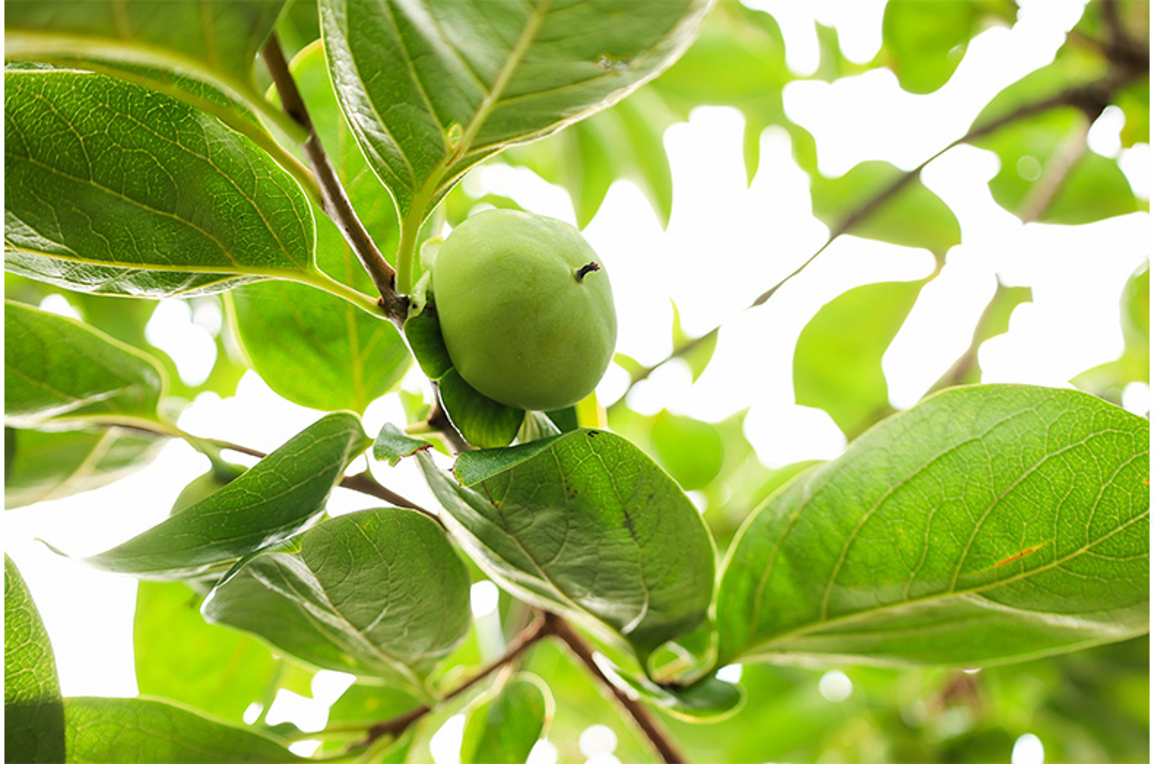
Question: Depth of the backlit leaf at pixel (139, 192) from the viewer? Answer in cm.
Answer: 24.5

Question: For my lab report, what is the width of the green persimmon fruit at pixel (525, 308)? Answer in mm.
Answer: 44

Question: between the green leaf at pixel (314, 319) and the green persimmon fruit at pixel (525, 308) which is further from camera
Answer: green leaf

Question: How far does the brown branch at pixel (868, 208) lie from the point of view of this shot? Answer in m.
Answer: 0.516

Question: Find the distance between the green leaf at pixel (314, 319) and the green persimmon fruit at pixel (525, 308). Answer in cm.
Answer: 9.1

